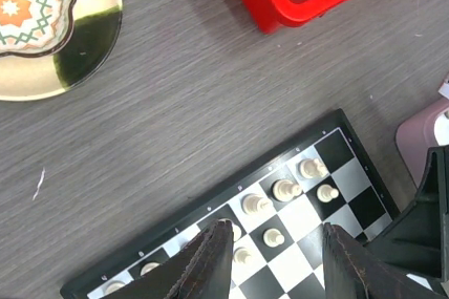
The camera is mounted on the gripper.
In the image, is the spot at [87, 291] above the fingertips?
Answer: No
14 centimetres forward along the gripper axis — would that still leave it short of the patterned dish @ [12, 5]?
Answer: Yes
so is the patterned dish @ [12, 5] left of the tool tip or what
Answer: Yes
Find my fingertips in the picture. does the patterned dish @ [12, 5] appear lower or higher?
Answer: Higher
